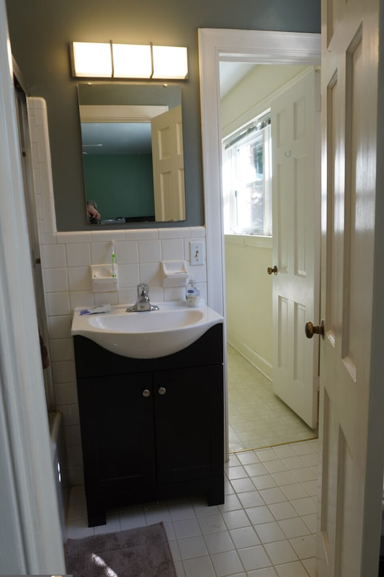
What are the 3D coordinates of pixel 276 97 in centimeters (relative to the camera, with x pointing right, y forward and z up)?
(57, 293, 129)

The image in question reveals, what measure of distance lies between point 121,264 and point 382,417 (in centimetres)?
157

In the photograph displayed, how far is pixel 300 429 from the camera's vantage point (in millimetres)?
2695

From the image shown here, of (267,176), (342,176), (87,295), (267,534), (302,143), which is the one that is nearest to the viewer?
(342,176)

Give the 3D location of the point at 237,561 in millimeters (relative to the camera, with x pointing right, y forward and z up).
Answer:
(180, 1682, -1079)

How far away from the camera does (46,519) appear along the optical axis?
0.57m

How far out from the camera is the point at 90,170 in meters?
2.08

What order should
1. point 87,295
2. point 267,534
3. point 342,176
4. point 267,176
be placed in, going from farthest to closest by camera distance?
1. point 267,176
2. point 87,295
3. point 267,534
4. point 342,176

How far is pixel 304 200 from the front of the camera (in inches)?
102

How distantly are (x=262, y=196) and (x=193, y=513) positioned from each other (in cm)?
265

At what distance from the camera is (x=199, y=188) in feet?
7.29

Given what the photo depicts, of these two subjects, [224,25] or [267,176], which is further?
[267,176]

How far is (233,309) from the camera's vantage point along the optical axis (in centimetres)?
455

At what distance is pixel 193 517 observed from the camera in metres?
1.95

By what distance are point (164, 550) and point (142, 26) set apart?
7.67ft

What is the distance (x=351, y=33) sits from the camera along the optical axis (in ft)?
3.14

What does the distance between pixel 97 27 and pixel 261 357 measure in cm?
272

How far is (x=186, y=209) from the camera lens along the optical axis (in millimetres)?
2217

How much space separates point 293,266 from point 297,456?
1.15m

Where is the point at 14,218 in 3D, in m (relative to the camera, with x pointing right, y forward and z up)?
(-0.21, 0.52, 0.08)

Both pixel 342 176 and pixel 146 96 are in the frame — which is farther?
pixel 146 96

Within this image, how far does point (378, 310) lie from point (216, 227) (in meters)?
1.50
